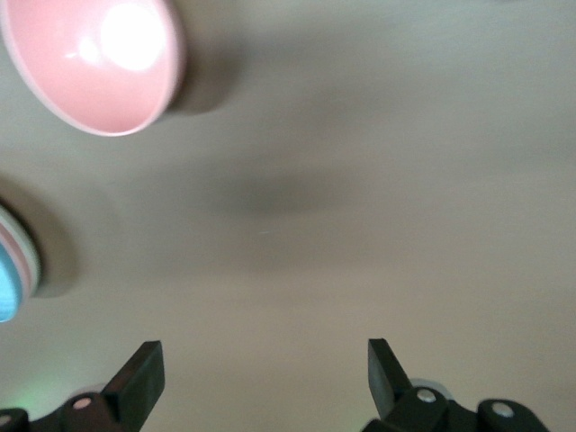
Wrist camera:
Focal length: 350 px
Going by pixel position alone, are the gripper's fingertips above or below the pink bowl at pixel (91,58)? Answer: below
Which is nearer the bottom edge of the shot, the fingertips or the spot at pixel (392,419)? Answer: the spot at pixel (392,419)
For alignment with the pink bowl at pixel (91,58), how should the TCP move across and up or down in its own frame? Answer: left 6.4 inches / up 7.1 inches
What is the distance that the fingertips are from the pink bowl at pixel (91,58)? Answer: 11.5 inches
